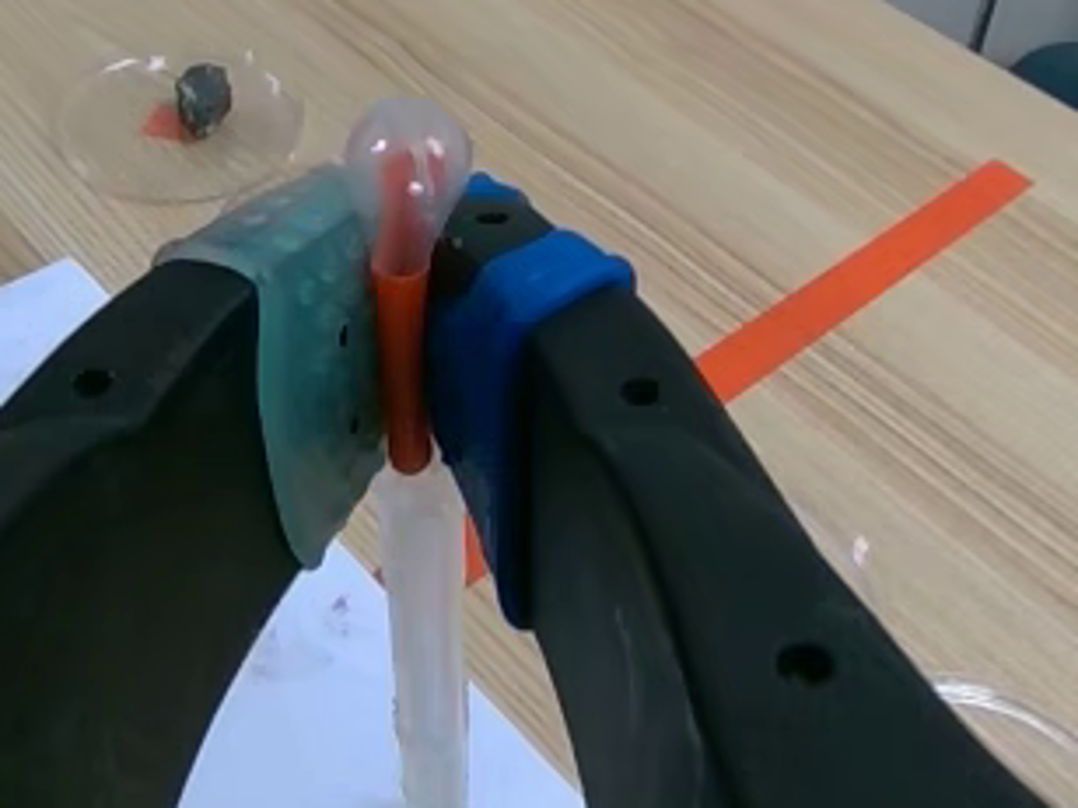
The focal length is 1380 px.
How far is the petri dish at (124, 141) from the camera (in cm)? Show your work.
Physical size ≈ 8.9 cm
Edges: (57, 125), (299, 125)
Size in the image = 299 - 57 = 242 px
Distance from the camera = focal length × physical size / size in the image = 1380 × 8.9 / 242 = 50.8 cm
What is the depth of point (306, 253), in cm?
10.7
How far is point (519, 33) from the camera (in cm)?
59.3
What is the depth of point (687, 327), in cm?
46.8
